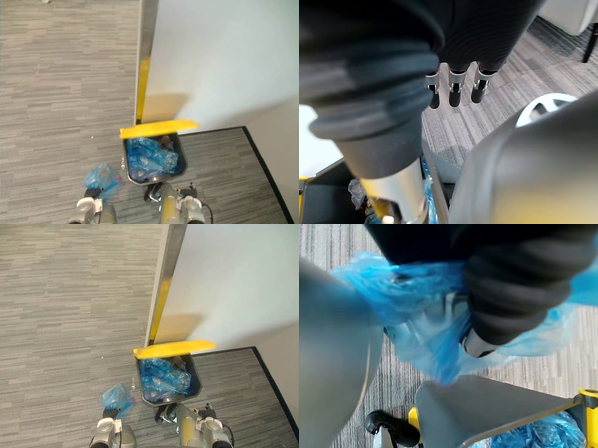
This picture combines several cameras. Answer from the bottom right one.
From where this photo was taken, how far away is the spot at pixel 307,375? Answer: roughly 6.2 cm
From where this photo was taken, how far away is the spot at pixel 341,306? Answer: roughly 7.4 cm
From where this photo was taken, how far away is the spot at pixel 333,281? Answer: roughly 7.3 cm
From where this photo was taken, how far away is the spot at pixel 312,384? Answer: roughly 6.4 cm
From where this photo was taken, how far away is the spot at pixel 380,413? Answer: roughly 47.8 cm
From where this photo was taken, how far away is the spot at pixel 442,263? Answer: roughly 7.5 cm
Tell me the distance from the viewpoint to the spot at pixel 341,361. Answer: roughly 7.4 cm
